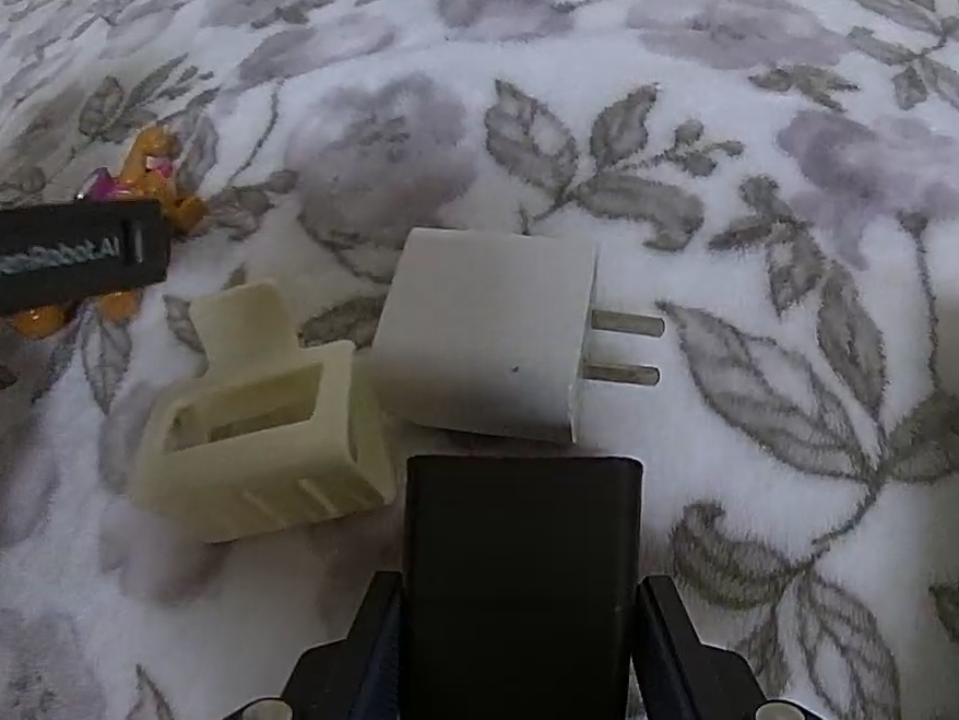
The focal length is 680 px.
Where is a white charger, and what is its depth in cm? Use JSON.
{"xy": [487, 343], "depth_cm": 12.9}
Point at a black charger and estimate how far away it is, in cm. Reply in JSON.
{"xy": [520, 594], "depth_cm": 10.3}
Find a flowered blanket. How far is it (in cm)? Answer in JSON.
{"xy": [830, 168], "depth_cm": 16.8}
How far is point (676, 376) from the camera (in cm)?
14.8
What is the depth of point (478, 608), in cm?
10.4
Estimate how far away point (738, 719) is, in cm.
7.5
